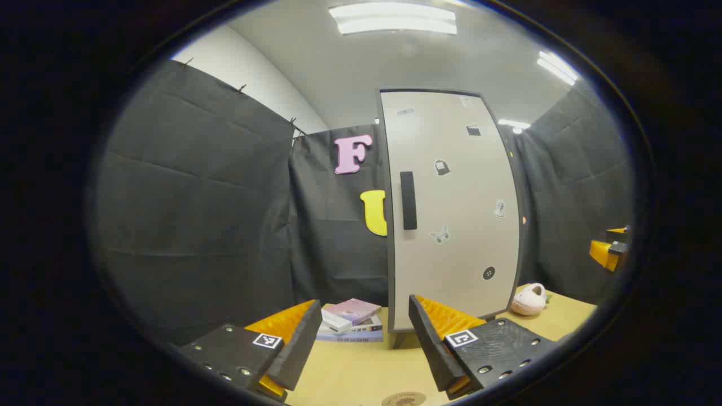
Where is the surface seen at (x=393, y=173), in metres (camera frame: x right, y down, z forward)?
(0.084, -0.091, 0.452)

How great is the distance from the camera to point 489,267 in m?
0.370

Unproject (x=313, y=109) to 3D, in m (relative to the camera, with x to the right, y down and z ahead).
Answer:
(-0.798, -1.825, 2.573)

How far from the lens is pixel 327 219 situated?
108.4cm

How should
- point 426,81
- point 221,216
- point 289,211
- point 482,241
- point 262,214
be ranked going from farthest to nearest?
point 426,81 → point 289,211 → point 262,214 → point 221,216 → point 482,241

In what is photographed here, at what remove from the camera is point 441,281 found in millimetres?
386

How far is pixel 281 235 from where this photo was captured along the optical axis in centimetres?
101.0

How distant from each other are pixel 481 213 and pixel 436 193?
142 mm

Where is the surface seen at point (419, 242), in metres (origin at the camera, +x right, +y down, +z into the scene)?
(0.141, 0.104, 0.413)

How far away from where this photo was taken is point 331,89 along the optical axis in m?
2.153

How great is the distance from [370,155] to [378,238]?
65.6 cm

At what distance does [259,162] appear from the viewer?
3.191 ft

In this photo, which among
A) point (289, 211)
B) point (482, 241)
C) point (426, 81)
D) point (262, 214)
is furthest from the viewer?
point (426, 81)

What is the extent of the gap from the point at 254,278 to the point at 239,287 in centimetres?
11.1

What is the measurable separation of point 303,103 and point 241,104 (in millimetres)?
1698

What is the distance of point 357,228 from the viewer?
1.046m

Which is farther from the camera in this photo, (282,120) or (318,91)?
(318,91)

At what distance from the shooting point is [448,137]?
1.467 ft

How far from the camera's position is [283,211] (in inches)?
42.24

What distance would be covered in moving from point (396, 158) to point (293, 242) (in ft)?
2.883

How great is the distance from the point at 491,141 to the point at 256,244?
1.161 metres

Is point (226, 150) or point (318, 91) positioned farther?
point (318, 91)

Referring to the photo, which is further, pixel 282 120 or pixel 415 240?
pixel 282 120
